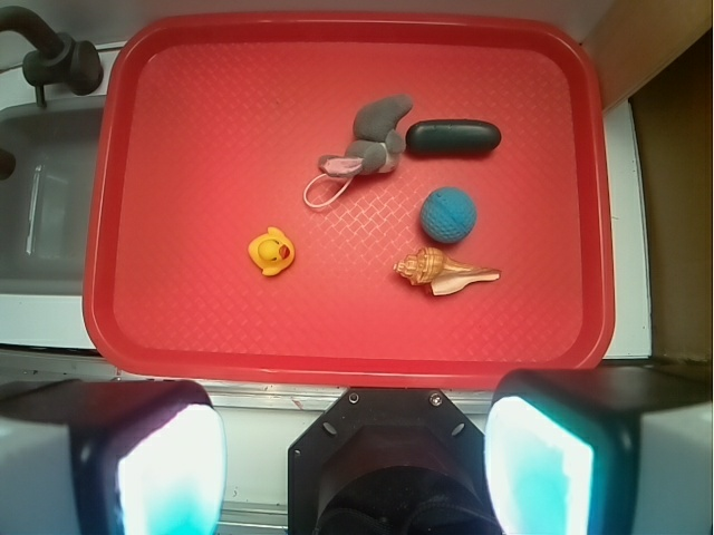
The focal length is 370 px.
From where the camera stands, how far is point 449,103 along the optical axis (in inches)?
11.92

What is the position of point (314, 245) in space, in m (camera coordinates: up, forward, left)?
(0.022, 0.295, 0.020)

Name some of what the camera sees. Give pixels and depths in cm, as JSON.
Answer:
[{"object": "duck", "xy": [272, 251], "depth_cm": 27.9}, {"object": "tray", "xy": [200, 124], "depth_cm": 30.6}]

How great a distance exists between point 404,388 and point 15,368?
33.1 cm

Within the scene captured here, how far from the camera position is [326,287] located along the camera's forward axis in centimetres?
29.3

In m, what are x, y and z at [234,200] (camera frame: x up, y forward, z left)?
(0.060, 0.300, 0.085)

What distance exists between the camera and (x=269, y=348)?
0.289 meters

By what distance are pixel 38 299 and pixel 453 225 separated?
0.351 metres

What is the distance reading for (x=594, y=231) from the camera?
0.284 metres

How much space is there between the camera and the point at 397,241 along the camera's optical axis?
0.294 m

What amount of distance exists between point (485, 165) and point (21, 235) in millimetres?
408

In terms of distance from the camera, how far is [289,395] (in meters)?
0.285

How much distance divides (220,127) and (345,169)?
11.9cm

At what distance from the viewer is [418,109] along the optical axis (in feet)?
0.994

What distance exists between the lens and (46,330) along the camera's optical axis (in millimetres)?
298
